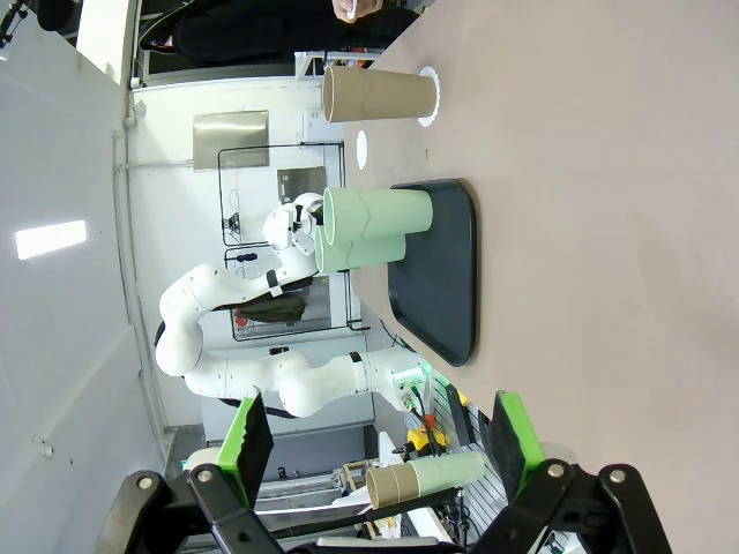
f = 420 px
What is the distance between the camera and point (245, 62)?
236.9 centimeters

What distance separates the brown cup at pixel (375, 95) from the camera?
53.8 centimeters

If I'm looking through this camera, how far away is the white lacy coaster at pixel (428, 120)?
60.4 centimeters

